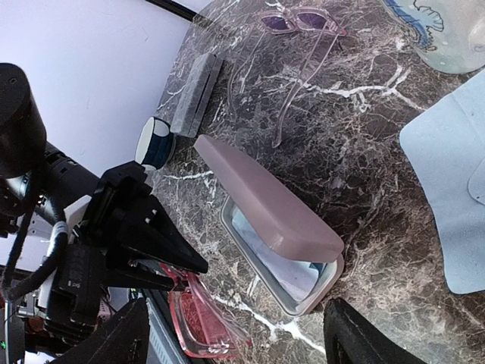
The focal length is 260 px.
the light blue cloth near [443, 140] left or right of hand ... right
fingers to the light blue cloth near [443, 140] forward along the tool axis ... 3 inches
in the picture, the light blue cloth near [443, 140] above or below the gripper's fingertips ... above
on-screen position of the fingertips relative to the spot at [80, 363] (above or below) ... above
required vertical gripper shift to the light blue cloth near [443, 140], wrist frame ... up 2 inches
